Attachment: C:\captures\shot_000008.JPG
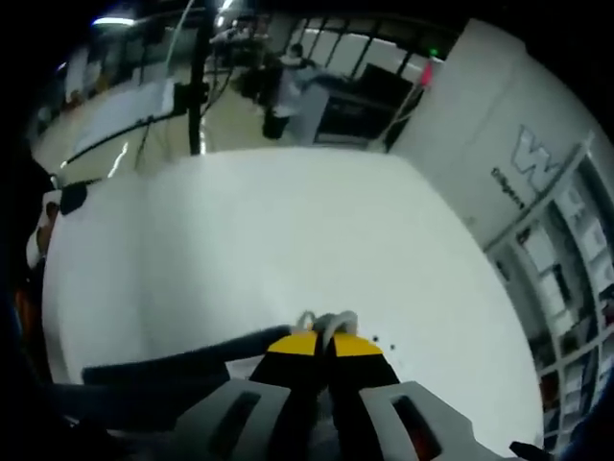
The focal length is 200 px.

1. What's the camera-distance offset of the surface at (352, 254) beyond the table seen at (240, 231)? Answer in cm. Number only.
4.9
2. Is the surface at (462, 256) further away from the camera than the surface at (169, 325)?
Yes.
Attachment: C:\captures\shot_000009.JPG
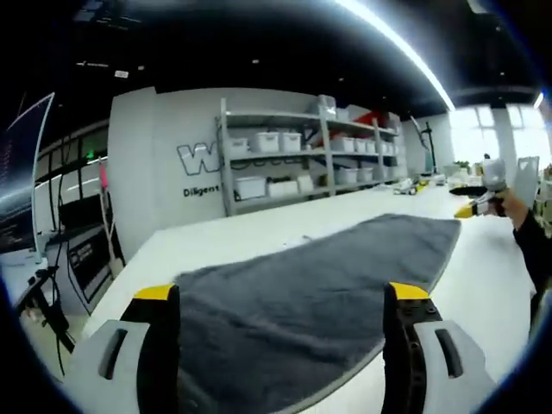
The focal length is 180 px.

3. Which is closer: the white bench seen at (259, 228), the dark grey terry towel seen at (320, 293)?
dark grey terry towel
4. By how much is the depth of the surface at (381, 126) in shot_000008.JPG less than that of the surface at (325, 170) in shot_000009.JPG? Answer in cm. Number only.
119.3
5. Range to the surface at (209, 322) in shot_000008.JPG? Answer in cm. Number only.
20.9
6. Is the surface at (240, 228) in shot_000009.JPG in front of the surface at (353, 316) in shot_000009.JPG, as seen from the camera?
No.
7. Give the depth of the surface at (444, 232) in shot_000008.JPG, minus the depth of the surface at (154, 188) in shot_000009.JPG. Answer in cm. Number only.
-157.5
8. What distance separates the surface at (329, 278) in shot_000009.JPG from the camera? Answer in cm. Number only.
28.4
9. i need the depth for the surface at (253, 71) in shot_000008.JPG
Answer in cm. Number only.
221.2
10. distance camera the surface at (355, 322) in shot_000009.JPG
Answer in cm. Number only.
17.2
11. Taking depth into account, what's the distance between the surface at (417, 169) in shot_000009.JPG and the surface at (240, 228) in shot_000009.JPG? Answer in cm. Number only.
557.1
